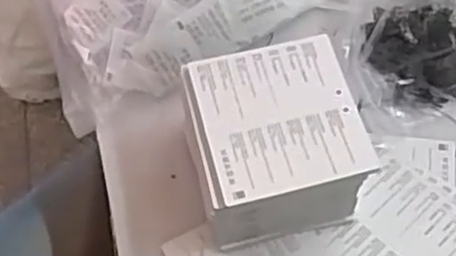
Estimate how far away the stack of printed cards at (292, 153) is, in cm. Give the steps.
Endpoints: (262, 47), (302, 232)
Physical size ~ 11.9 cm
Size in the image = sqrt((302 - 262)**2 + (232 - 47)**2) = 189 px
Focal length ~ 680 px
Distance from the camera = focal length * physical size / size in the image = 680 * 11.9 / 189 = 42.8 cm
